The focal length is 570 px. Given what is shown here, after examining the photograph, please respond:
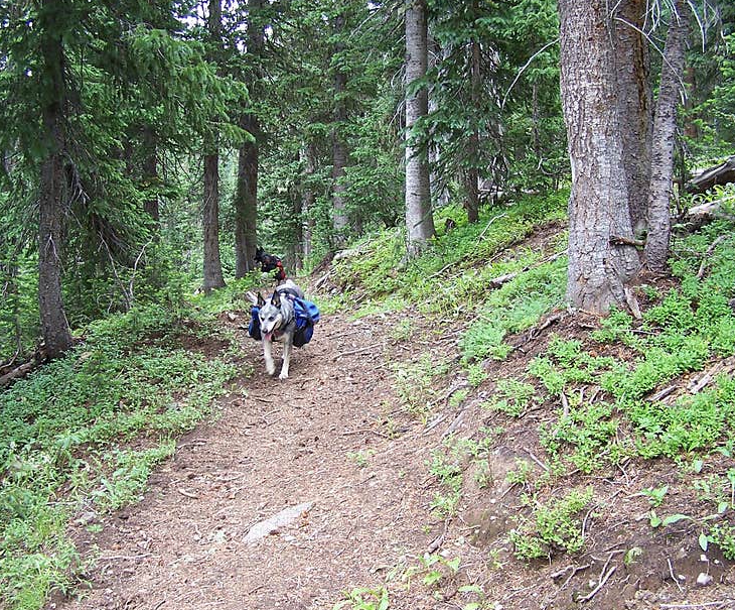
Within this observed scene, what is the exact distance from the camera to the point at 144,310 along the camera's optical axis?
11.6 metres

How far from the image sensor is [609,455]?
4507 millimetres

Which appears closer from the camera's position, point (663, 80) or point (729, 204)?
point (663, 80)

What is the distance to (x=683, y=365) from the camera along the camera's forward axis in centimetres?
506

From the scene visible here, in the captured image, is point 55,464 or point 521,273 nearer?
point 55,464

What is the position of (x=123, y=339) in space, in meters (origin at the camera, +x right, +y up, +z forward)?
(-4.53, -0.64, 10.45)

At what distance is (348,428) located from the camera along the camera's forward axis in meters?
7.52

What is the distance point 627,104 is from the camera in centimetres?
705

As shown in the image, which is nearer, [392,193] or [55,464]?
[55,464]

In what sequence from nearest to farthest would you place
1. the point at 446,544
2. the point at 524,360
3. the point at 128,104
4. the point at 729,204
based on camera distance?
the point at 446,544 < the point at 524,360 < the point at 729,204 < the point at 128,104

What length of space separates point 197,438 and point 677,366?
18.6ft

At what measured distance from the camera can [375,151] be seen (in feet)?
56.7

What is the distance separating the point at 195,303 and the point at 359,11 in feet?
29.0

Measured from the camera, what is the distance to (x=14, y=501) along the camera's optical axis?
559 centimetres

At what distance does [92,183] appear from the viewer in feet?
33.7

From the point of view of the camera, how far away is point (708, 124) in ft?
54.5

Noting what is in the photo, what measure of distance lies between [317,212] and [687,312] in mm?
15958

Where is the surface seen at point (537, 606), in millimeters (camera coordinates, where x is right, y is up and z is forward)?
(1087, -1933, 3630)

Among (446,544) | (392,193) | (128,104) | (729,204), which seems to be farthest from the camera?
(392,193)

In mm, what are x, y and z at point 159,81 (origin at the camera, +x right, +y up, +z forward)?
(-3362, 3604, 9247)

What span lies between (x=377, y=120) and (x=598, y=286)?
40.0 ft

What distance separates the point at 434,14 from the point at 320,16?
6.09m

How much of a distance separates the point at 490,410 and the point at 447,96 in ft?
27.4
